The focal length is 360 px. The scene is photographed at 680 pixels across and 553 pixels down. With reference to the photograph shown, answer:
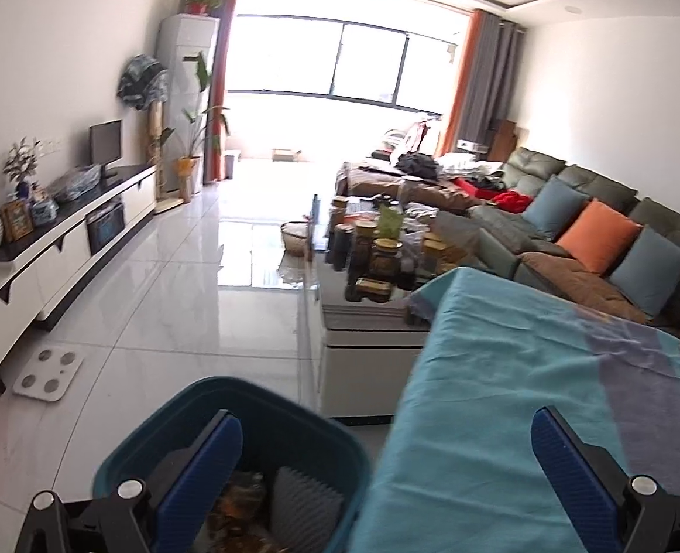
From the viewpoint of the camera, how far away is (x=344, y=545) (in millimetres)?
198

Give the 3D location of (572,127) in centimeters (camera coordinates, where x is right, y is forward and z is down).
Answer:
(195.0, 245.5, -135.7)

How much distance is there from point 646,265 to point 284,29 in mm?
5008

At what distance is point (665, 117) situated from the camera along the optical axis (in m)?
1.475

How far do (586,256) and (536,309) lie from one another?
1700mm

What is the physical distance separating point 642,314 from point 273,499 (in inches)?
67.20

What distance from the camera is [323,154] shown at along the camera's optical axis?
4.993m

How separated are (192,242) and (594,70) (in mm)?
3466

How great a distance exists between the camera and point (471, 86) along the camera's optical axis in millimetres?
3356

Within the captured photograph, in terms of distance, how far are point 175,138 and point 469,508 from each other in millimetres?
3467

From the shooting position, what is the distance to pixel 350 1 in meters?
3.410

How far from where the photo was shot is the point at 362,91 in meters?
4.723

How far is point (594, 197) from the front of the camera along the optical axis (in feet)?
6.248

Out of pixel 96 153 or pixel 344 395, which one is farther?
pixel 96 153

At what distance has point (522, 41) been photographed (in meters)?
3.100

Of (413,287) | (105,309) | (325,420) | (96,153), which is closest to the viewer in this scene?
(325,420)

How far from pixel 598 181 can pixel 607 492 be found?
2650mm

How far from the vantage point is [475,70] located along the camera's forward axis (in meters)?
3.267

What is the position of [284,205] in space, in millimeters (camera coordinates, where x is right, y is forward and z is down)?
(-503, 3146, -628)

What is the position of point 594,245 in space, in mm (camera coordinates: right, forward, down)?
(1420, 1657, -212)

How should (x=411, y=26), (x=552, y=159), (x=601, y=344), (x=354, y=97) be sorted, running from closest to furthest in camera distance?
(x=601, y=344) < (x=552, y=159) < (x=411, y=26) < (x=354, y=97)

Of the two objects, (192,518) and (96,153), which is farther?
(96,153)
